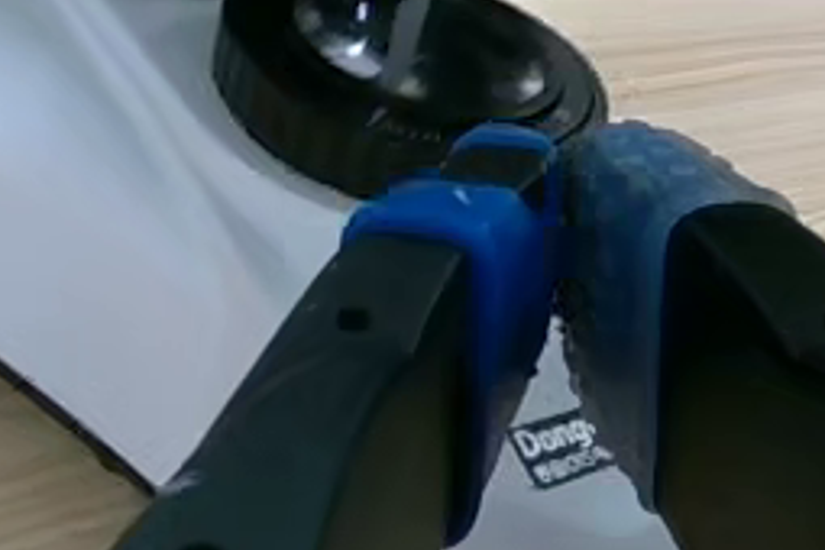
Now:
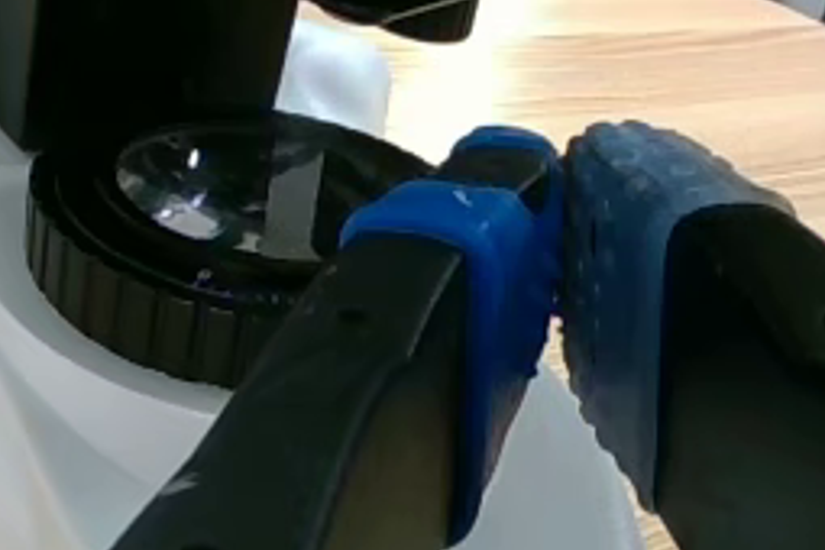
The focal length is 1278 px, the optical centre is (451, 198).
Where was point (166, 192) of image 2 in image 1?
[335, 36]
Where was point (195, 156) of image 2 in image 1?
[364, 9]
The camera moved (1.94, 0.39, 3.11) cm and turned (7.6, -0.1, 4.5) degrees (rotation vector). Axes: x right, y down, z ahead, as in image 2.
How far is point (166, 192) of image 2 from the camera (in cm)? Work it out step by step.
Match in image 1: (335, 36)
Lens distortion: small
With the camera's turn undone = (335, 36) rotated by (-7.6, 0.1, -4.5) degrees = (332, 216)
Parallax in x = 332 - 166 = 166 px
Pixels from centre = 332 - 451 = -119 px
Depth = (focal length * move right - pixels from centre * move ahead) / parallax = (1278 * 1.94 - (-119) * 3.11) / 166 = (2479.32 - (-370.09)) / 166 = 2849.41 / 166 = 17.2 cm
